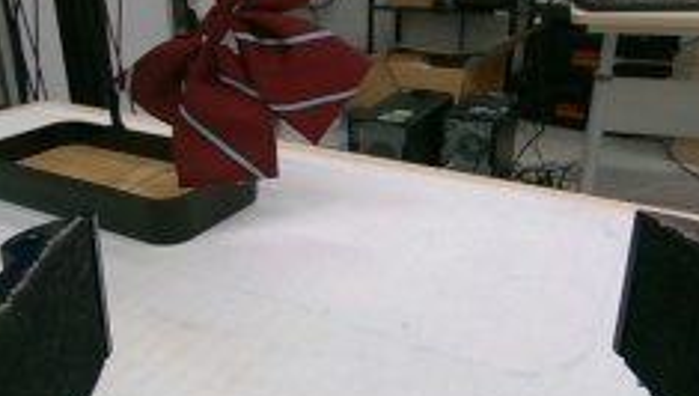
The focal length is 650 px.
<question>Depth to the spot at pixel (22, 52), please.
a. 633 millimetres
b. 1281 millimetres
c. 155 millimetres
d. 313 millimetres</question>
<answer>b. 1281 millimetres</answer>
<question>farther from camera: the spot at pixel (337, 105) than the spot at pixel (99, 93)?
a. No
b. Yes</question>
<answer>a. No</answer>
<question>Between the spot at pixel (331, 75) and the spot at pixel (611, 156), which is at greater depth?
a. the spot at pixel (611, 156)
b. the spot at pixel (331, 75)</question>
<answer>a. the spot at pixel (611, 156)</answer>
<question>Please give distance of the spot at pixel (99, 93) from the spot at pixel (22, 52).
a. 387 millimetres
b. 233 millimetres
c. 640 millimetres
d. 1060 millimetres</question>
<answer>b. 233 millimetres</answer>
<question>What's the camera depth reading for the spot at pixel (575, 224)?
a. 199 millimetres
b. 405 millimetres
c. 823 millimetres</question>
<answer>b. 405 millimetres</answer>
<question>distance from camera to the spot at pixel (263, 263)?
a. 177 millimetres
b. 353 millimetres</question>
<answer>b. 353 millimetres</answer>
<question>What's the length of the vector from the spot at pixel (575, 224) to the spot at pixel (611, 156)?
a. 11829 millimetres
b. 6882 millimetres
c. 2329 millimetres
d. 4004 millimetres</question>
<answer>c. 2329 millimetres</answer>
<question>Measure how far the spot at pixel (263, 263) and the spot at pixel (331, 75) are from each other.
a. 118 millimetres
b. 225 millimetres
c. 62 millimetres
d. 427 millimetres</question>
<answer>a. 118 millimetres</answer>
